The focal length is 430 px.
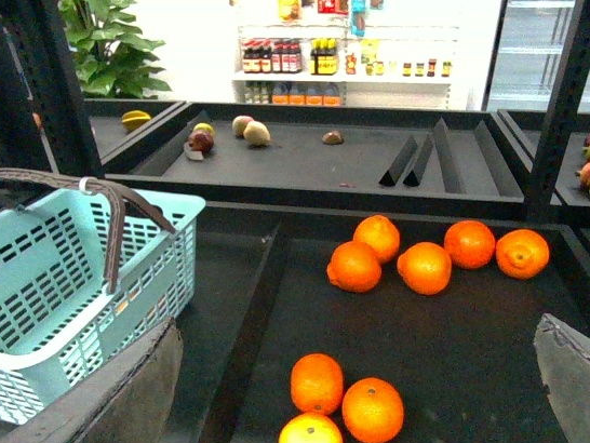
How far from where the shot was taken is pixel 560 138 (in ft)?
2.664

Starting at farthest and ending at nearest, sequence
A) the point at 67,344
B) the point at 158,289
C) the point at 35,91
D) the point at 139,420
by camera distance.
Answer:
1. the point at 35,91
2. the point at 158,289
3. the point at 67,344
4. the point at 139,420

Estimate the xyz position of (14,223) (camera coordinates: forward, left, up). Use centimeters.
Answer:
(69.5, 44.3, -0.3)

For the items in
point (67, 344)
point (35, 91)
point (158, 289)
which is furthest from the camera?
point (35, 91)

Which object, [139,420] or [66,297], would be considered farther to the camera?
[66,297]

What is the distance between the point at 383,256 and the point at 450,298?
145 mm

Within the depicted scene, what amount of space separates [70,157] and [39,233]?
0.783 feet

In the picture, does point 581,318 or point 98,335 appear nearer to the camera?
point 98,335

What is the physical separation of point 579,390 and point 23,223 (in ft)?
2.621

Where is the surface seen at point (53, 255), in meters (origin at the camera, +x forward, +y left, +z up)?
(0.760, 0.419, -0.060)

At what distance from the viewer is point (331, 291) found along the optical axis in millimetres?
800

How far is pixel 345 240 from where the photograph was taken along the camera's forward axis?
926 millimetres

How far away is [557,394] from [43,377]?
476 millimetres

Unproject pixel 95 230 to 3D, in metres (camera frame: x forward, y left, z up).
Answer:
(0.799, 0.364, -0.017)

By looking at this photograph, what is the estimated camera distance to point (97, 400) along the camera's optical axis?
72mm

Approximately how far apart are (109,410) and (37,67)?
0.959 meters

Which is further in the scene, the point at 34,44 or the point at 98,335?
the point at 34,44

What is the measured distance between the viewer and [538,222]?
893mm

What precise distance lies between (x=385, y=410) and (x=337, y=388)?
0.073 metres

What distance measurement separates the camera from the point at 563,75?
29.47 inches

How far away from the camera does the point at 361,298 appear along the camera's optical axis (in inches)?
30.64

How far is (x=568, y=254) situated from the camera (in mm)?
774

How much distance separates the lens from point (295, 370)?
0.590 meters
